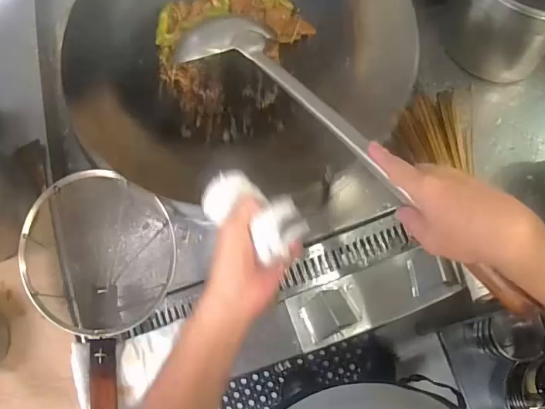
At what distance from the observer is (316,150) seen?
2.265 feet

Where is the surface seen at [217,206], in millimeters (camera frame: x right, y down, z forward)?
(-55, 2, 472)

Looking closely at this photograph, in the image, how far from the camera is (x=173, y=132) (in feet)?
1.997

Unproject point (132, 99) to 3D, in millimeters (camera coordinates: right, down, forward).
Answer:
(-184, -137, 593)

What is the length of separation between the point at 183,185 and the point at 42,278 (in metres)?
0.269

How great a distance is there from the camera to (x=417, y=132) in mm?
650

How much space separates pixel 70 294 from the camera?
0.648 m

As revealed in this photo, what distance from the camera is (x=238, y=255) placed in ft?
1.429

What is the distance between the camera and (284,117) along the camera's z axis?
0.677 meters

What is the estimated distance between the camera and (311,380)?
4.233 feet

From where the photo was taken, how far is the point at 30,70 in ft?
2.604

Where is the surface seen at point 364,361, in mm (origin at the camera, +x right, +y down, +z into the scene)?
(266, 451, 1293)

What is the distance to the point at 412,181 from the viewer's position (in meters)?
0.369
